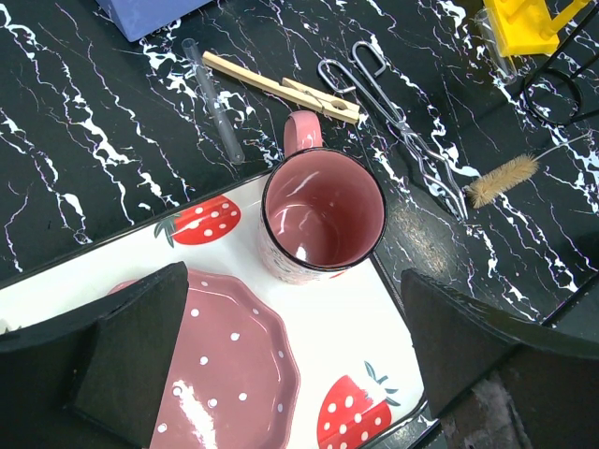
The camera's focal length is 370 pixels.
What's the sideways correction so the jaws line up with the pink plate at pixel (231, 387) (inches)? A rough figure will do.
2 in to the left or so.
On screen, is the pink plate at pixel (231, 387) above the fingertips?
Nope.
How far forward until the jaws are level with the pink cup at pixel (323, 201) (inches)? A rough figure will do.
6 in from the fingertips.
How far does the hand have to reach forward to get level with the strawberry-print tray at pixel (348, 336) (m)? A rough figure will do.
Looks like 0.06 m.
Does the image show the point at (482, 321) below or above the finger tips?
In the image, the point at (482, 321) is below the finger tips.
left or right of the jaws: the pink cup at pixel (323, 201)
Right!
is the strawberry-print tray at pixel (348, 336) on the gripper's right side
Yep
